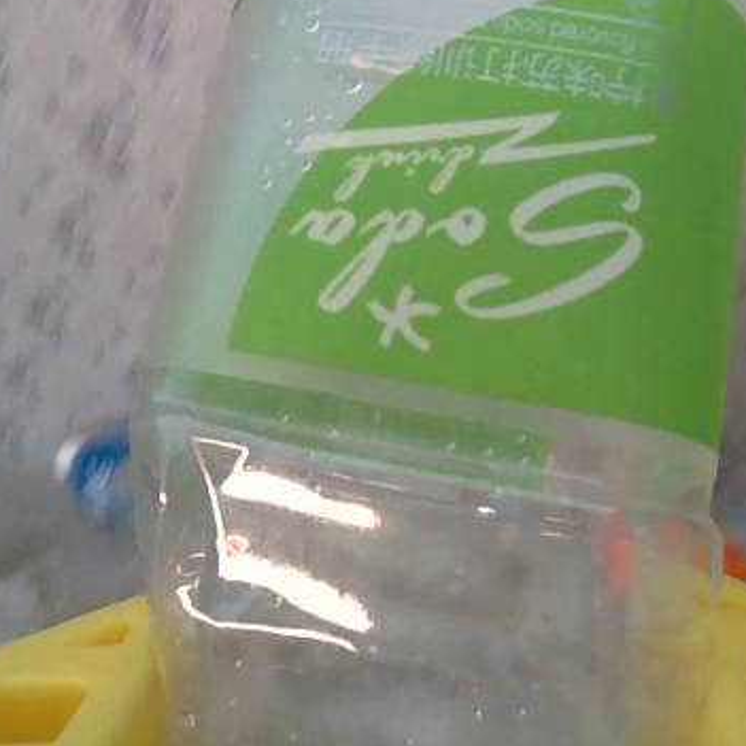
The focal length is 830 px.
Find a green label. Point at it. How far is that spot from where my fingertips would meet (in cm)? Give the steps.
Where the fingertips would meet: pixel (399, 621), depth ≈ 9.3 cm
Green label: pixel (511, 232), depth ≈ 6.9 cm
Ahead = object depth - fingertip depth = 6.9 - 9.3 = -2.4 cm
Right of the fingertips ≈ 0.9 cm
Down from the fingertips ≈ -4.2 cm
Distance = √(ahead² + right² + down²) = √((-2.4)² + 0.9² + (-4.2)²) = 4.9 cm
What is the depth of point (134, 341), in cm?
61.1
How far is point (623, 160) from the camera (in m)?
0.071
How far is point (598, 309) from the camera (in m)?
0.068
